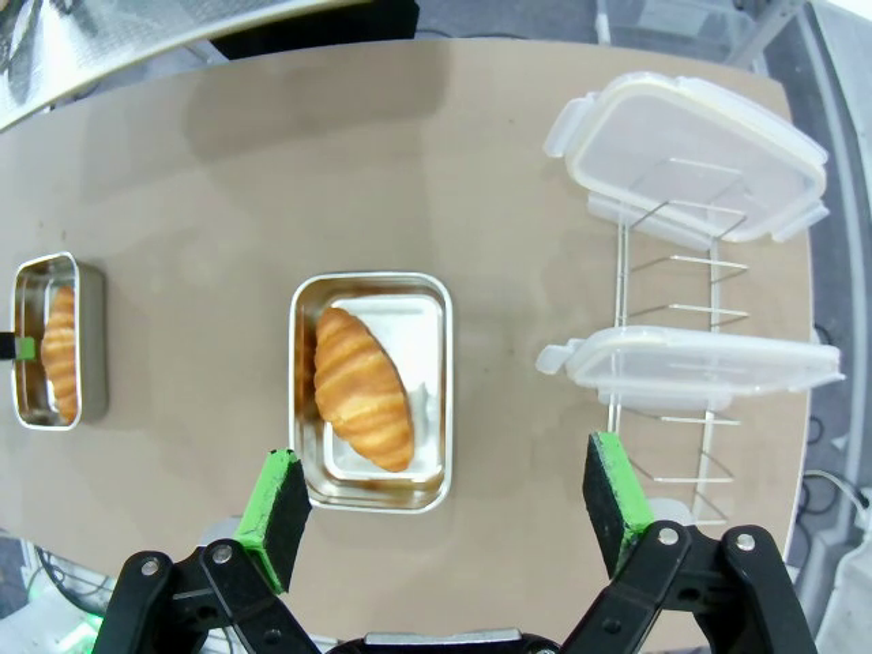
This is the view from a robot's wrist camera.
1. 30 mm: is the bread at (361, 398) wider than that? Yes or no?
yes
